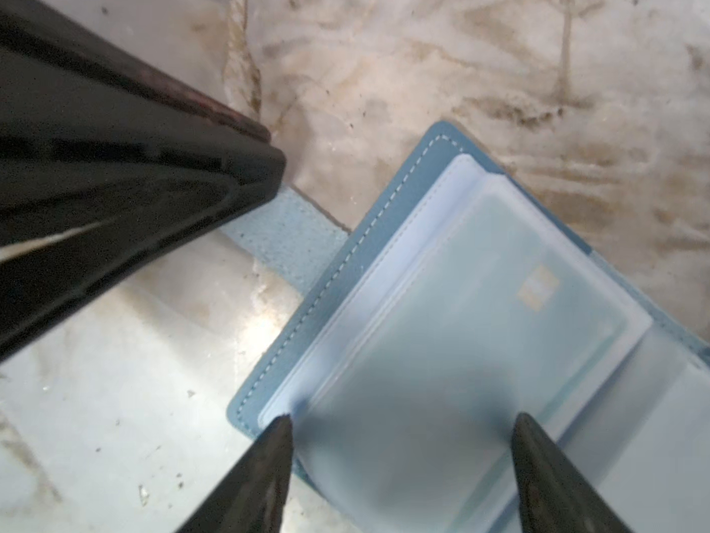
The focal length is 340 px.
The pale teal card @ (498, 297) — how much sideways and how much up or down to line up?
[a] right by 2.6 cm / down by 3.2 cm
[b] left by 2.6 cm / up by 3.2 cm
[c] right by 2.6 cm / up by 3.2 cm
[d] left by 2.6 cm / down by 3.2 cm
-> c
